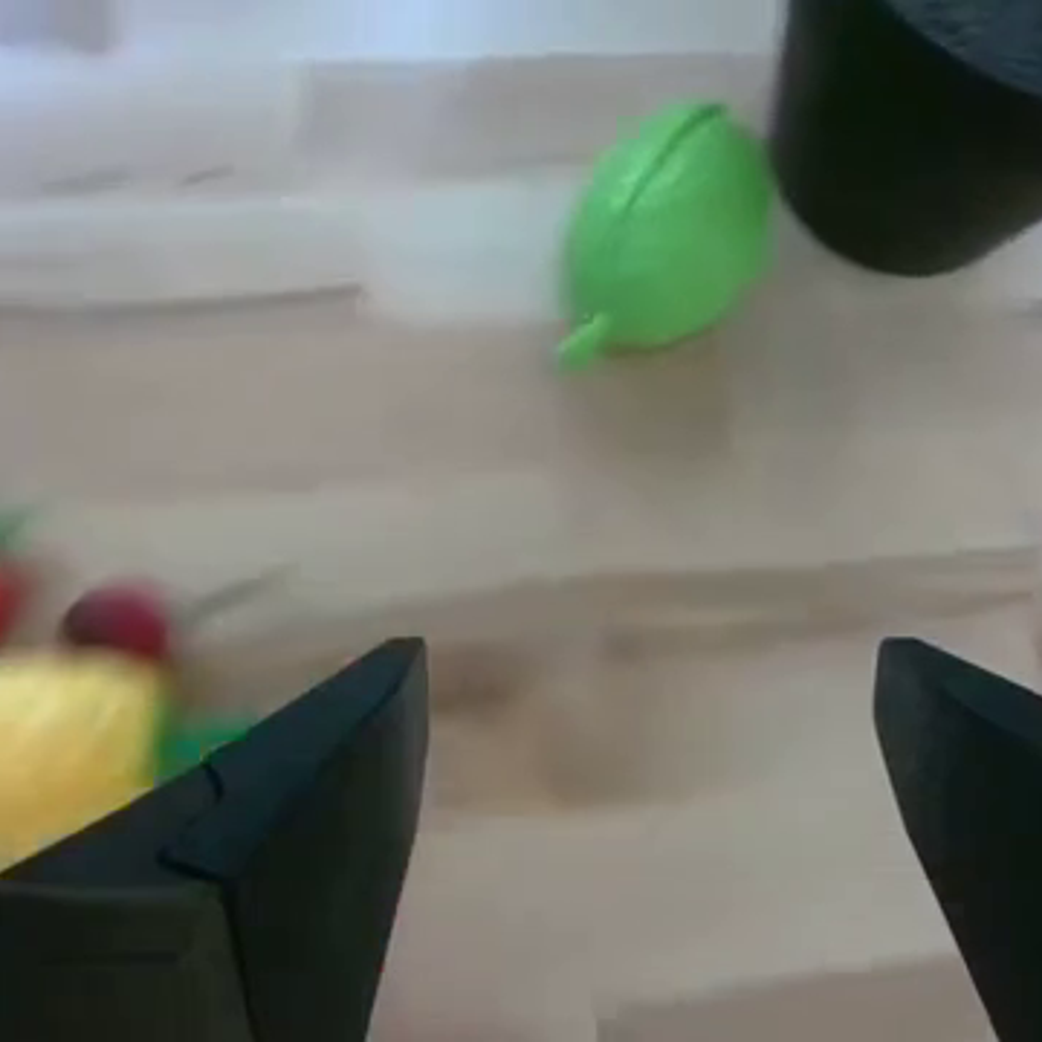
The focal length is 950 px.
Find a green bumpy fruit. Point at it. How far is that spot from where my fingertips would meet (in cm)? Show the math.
Where the fingertips would meet: pixel (680, 678), depth ≈ 10.9 cm
Green bumpy fruit: pixel (672, 218), depth ≈ 22.8 cm
Ahead = object depth − fingertip depth = 22.8 − 10.9 = 11.9 cm
Right of the fingertips ≈ 1.0 cm
Down from the fingertips ≈ -9.1 cm
Total distance = √(ahead² + right² + down²) = √(11.9² + 1.0² + (-9.1)²) = 15.0 cm
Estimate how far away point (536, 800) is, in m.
0.233
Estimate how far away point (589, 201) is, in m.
0.236
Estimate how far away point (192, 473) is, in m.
0.247
